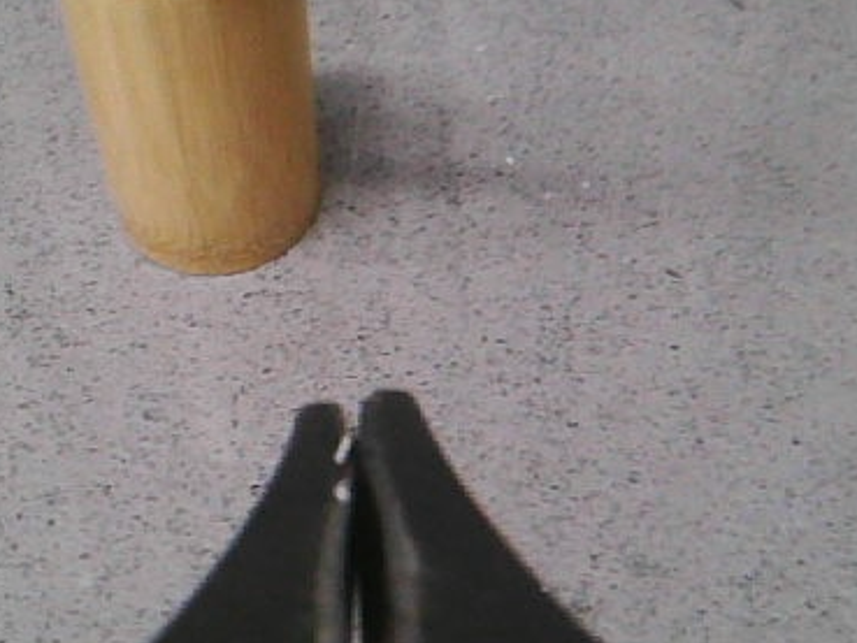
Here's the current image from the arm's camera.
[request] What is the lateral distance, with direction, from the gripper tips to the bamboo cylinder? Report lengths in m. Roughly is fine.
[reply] 0.05 m left
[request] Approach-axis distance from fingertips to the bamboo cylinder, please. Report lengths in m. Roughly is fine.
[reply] 0.24 m
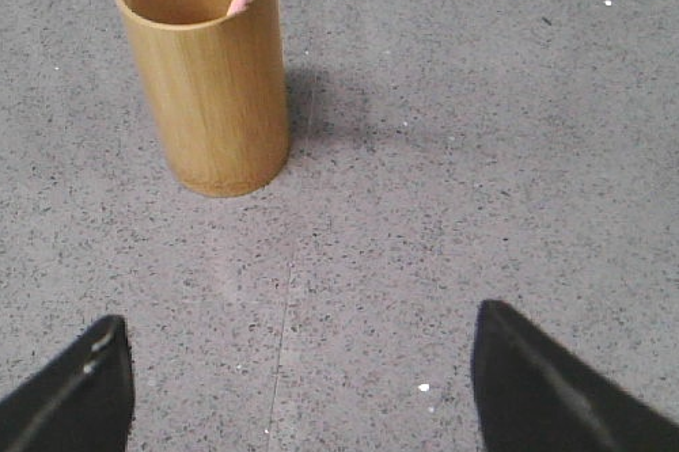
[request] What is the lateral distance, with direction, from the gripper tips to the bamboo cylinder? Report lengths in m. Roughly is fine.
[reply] 0.05 m left
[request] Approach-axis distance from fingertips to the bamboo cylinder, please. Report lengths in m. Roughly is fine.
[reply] 0.22 m
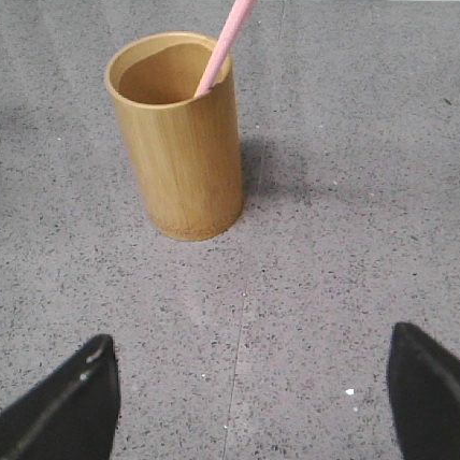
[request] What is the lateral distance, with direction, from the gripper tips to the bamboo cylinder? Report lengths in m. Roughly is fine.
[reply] 0.05 m left
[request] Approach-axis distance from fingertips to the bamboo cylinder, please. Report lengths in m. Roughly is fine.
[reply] 0.22 m
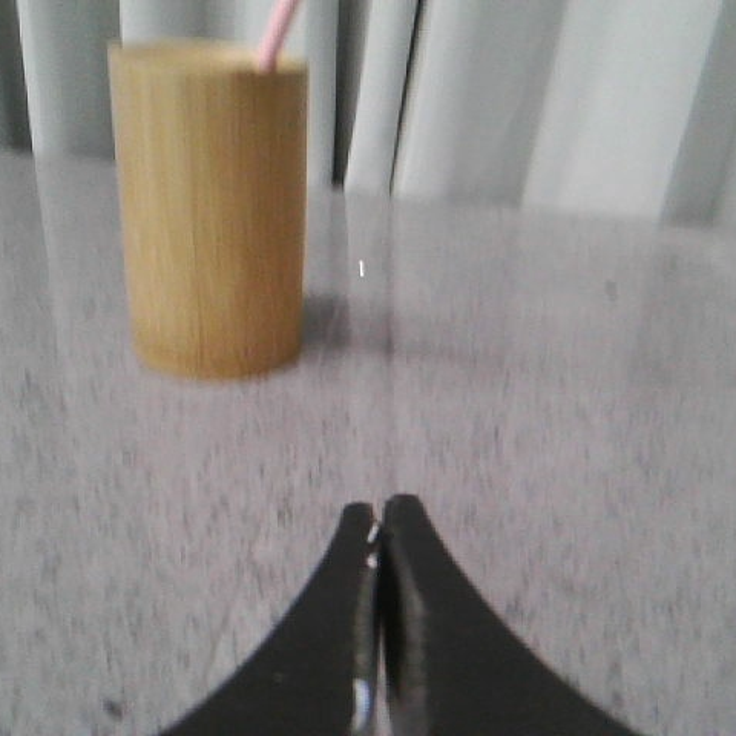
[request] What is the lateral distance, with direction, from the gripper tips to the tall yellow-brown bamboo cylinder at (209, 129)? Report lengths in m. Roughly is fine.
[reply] 0.07 m left
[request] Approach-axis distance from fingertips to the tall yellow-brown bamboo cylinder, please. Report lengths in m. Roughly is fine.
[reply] 0.20 m
